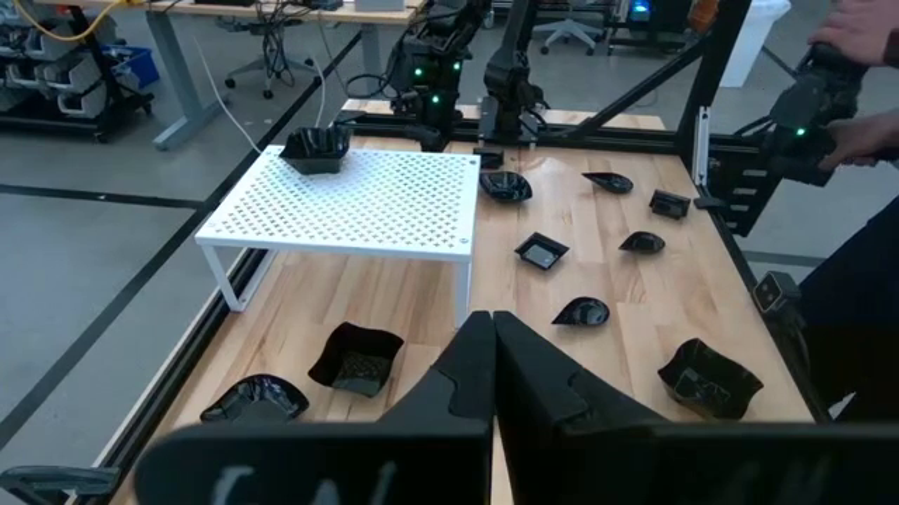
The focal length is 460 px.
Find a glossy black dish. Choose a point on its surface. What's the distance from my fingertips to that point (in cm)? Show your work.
Where the fingertips would meet: at (495, 336), depth ≈ 11.0 cm
Glossy black dish: at (354, 365), depth ≈ 53.0 cm
Forward = object depth - fingertip depth = 53.0 - 11.0 = 42.0 cm
Right of the fingertips ≈ -12.5 cm
Down from the fingertips ≈ 10.8 cm
Total distance = √(forward² + right² + down²) = √(42.0² + (-12.5)² + 10.8²) = 45.1 cm
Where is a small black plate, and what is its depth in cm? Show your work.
Pixel: (541, 251)
Opposite edges: (523, 243), (557, 259)
Size in pixels = √((557 - 523)² + (259 - 243)²) = 38 px
Physical size ≈ 5.8 cm
Depth = focal length × physical size / size in pixels = 460 × 5.8 / 38 = 70.2 cm
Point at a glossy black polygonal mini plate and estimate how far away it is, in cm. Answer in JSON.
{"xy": [710, 383], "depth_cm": 50.6}
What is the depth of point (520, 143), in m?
0.960
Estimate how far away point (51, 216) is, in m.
2.115
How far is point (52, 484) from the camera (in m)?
0.408
